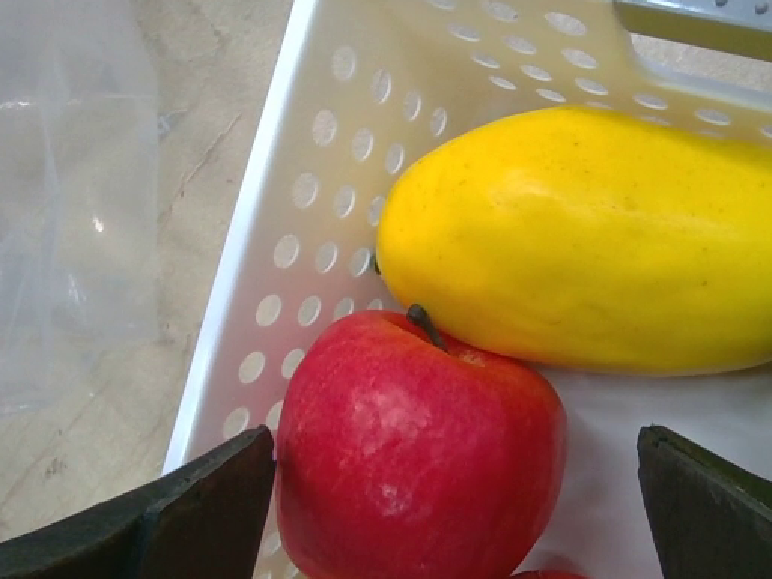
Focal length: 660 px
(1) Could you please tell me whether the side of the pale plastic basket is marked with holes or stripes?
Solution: Holes
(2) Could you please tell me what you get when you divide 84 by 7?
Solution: It is 12
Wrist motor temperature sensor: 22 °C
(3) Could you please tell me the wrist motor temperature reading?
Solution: The wrist motor temperature is 22 °C.
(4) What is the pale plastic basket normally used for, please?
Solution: Holding or storing things
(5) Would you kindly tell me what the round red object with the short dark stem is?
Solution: An apple
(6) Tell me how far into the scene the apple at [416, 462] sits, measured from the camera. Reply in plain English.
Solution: The scene depth at the apple at [416, 462] is 5.3in.
